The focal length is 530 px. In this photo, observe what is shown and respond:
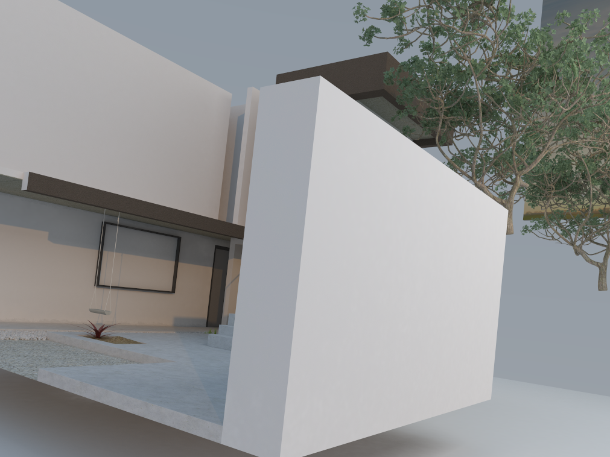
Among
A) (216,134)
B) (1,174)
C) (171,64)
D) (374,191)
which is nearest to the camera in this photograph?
(374,191)

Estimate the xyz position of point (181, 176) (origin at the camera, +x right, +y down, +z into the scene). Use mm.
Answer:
(-2805, -1160, 12255)

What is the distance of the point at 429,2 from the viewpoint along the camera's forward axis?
7267 millimetres

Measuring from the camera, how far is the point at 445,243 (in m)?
5.06

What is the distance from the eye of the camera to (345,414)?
3647 millimetres

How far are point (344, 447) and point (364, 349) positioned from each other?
2.56m

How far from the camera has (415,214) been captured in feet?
14.8

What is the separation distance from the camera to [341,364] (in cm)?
359

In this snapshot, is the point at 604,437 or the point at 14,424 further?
the point at 604,437

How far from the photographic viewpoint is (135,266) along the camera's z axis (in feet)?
36.8

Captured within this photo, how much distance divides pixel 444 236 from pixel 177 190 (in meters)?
8.31

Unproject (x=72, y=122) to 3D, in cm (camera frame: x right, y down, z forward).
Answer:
(-433, -197, 1016)

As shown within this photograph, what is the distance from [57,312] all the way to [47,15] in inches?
209

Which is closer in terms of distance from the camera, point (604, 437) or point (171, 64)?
point (604, 437)

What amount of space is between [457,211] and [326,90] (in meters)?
2.42

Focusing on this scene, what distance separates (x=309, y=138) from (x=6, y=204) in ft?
25.5

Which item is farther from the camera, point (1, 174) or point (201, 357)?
point (1, 174)

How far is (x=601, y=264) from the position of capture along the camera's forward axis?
1349cm

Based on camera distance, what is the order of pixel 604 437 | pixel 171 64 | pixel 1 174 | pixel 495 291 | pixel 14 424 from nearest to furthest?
pixel 14 424
pixel 495 291
pixel 1 174
pixel 604 437
pixel 171 64

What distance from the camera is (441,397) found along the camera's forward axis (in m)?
5.09

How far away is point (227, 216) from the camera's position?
13937 mm

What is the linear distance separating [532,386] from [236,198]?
8932mm

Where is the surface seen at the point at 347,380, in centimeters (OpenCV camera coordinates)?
(30, 107, 367)
